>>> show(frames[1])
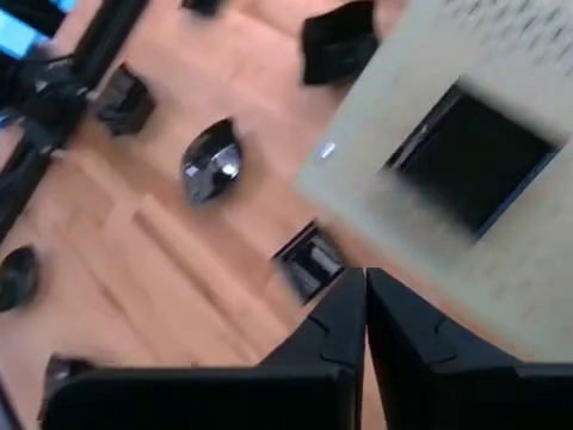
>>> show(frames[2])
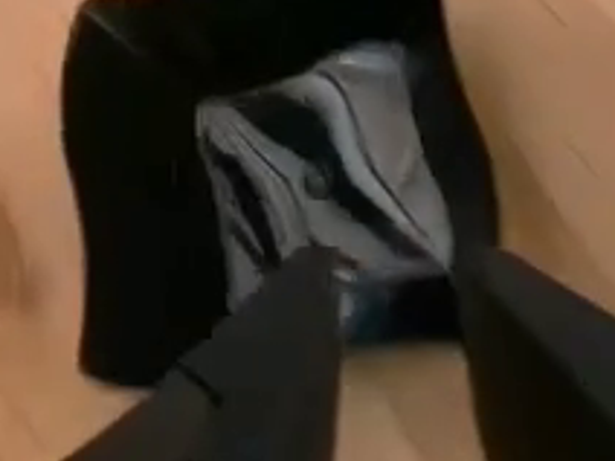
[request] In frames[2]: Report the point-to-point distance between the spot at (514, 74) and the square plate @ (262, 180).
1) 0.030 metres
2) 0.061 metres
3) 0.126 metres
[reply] 2)
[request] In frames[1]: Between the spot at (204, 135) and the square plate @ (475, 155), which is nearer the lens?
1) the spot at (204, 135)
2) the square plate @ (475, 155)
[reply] 2)
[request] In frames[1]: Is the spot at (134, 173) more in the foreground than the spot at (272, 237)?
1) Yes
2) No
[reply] 2)
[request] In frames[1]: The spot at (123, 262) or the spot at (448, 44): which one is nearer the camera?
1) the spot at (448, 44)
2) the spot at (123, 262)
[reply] 1)
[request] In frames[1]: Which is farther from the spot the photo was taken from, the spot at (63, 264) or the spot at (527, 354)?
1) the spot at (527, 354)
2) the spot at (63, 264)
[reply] 2)
